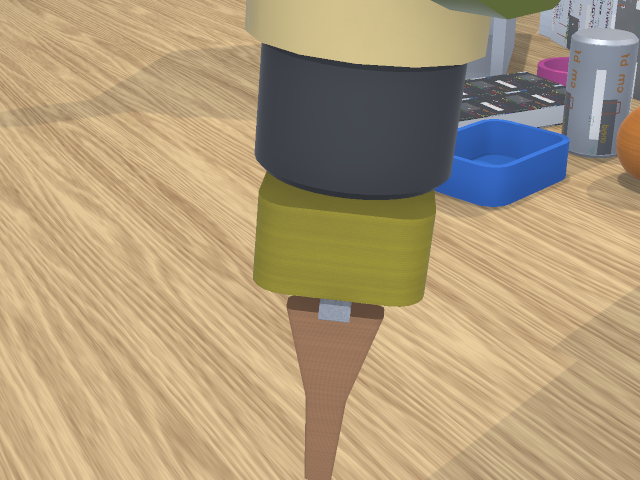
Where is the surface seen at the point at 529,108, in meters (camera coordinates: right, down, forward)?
(0.234, -0.147, 1.092)

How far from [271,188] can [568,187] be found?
0.654m

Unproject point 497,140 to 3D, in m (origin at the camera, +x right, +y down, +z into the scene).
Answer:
(0.183, -0.103, 1.010)

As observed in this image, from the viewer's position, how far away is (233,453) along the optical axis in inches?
21.72

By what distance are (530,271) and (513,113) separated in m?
0.359

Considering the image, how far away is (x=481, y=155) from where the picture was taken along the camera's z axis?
39.75 inches

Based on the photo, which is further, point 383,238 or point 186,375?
point 186,375

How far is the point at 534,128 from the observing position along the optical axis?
979 mm

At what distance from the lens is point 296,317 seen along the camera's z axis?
33.5 cm

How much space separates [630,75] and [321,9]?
75.4 cm

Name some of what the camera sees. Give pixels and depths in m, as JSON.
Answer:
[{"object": "can", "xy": [598, 89], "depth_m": 0.979}]

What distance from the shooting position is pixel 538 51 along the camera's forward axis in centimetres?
144.6

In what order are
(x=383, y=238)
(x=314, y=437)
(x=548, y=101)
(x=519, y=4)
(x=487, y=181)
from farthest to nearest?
1. (x=548, y=101)
2. (x=487, y=181)
3. (x=314, y=437)
4. (x=383, y=238)
5. (x=519, y=4)

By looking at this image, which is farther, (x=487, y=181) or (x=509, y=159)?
(x=509, y=159)

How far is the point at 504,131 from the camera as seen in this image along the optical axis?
1.003 m

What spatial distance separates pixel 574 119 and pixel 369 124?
28.95 inches

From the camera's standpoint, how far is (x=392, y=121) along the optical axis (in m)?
0.318

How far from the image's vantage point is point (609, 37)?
974mm
